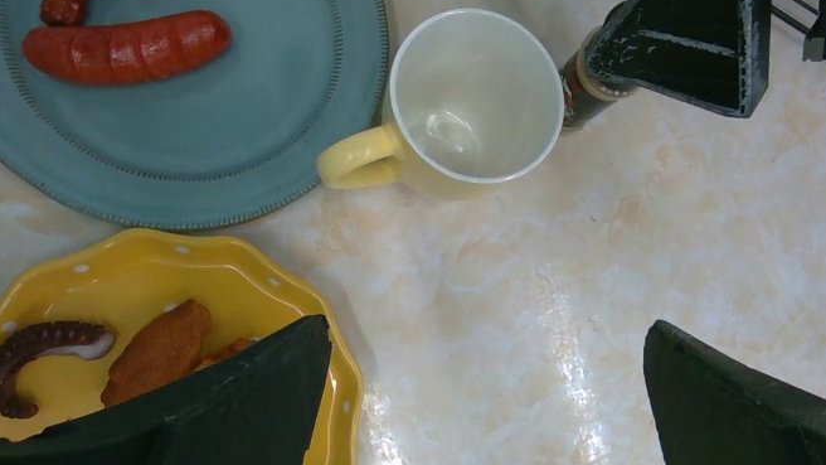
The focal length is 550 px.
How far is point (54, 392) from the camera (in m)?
0.273
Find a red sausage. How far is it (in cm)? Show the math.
Pixel: (147, 49)
Edge pixels: (125, 24), (131, 82)
Size in pixels = √((131 - 125)² + (82 - 24)²) = 58 px
True size ≈ 2.7 cm
Distance from the camera = focal length · true size / size in pixels = 550 · 2.7 / 58 = 25.6 cm
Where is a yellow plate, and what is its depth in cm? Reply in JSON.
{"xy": [110, 285], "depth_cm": 28.1}
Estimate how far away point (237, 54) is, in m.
0.306
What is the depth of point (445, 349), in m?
0.337
